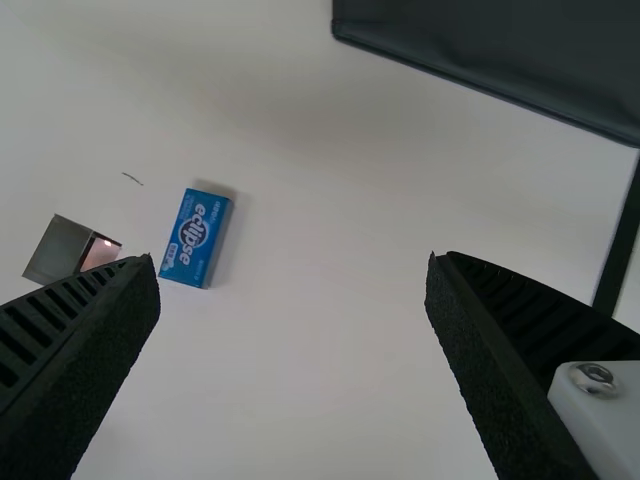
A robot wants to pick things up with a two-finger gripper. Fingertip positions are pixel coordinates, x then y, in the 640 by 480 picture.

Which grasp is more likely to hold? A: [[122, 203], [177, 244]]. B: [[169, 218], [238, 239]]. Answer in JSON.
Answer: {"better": "B", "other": "finger_hits_object"}

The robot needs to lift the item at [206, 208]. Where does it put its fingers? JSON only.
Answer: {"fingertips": [[167, 230], [233, 248]]}

